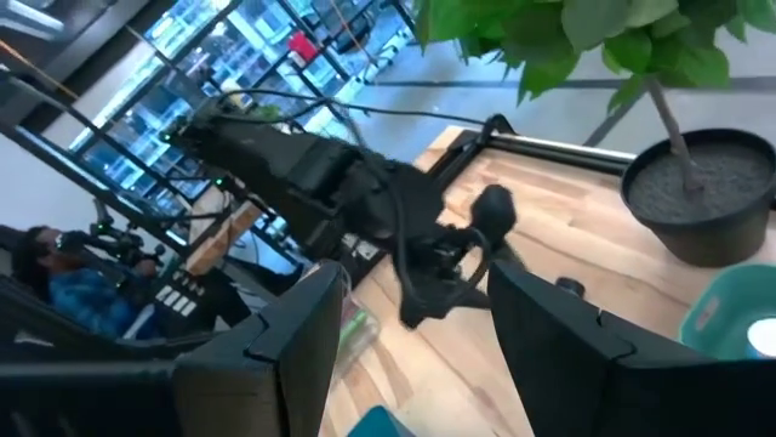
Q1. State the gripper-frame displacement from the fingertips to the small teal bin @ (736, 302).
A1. Go 296 millimetres to the right, 136 millimetres down and 198 millimetres forward.

